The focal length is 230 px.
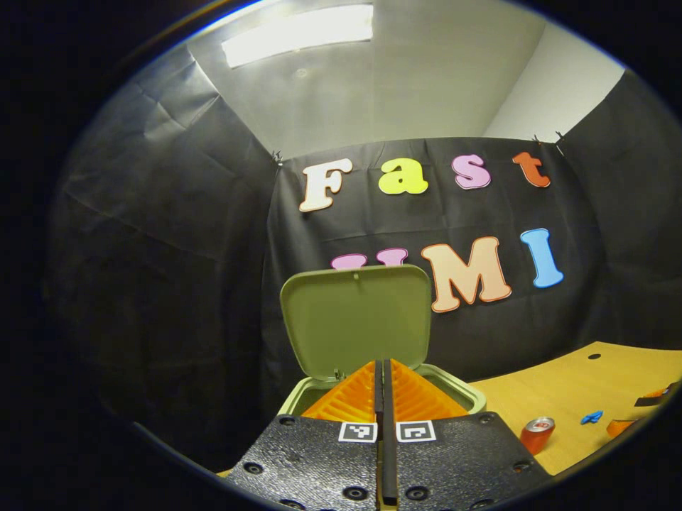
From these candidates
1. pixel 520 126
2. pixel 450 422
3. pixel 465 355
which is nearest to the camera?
pixel 450 422

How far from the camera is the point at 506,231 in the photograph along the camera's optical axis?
0.713 m

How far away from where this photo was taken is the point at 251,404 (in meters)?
0.570

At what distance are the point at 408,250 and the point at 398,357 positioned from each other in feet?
1.899

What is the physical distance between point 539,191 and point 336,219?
0.957m

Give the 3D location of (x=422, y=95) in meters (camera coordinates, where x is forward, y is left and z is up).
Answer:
(1.333, -0.586, 1.552)

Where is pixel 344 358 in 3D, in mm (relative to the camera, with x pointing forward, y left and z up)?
(282, 1, -161)

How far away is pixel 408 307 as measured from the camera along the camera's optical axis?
0.278m

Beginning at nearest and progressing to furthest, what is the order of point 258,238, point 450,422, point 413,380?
point 450,422 < point 413,380 < point 258,238

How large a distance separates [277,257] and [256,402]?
64.8 centimetres

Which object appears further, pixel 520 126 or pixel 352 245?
pixel 520 126

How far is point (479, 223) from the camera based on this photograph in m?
0.758

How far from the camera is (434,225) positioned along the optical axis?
80.2 centimetres

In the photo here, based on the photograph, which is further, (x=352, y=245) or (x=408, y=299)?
(x=352, y=245)

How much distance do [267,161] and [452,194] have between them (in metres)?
0.869

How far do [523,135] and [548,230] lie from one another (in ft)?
3.615

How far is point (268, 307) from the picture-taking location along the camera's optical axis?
0.826 metres

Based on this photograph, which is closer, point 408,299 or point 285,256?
point 408,299

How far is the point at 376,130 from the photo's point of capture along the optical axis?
1843 mm

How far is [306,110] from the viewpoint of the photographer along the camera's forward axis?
1.572 meters

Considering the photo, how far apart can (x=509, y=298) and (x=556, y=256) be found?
31.8 cm

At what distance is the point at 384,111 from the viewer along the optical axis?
1579 mm

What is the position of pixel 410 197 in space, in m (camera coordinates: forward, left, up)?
(0.855, -0.275, 0.271)
